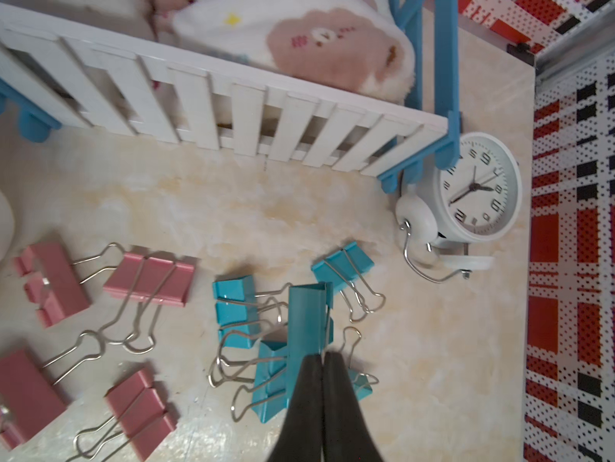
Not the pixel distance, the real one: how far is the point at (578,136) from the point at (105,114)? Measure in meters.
0.57m
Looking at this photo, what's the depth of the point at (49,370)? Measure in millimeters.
193mm
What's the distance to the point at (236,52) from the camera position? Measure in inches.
7in
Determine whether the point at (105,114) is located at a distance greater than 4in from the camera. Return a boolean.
true
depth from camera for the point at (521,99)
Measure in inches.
14in
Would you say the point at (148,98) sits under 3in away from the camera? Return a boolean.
false
